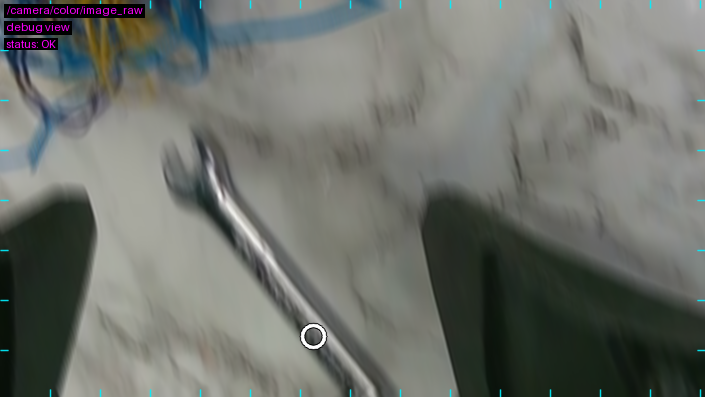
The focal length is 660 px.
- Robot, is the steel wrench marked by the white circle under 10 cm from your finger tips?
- yes
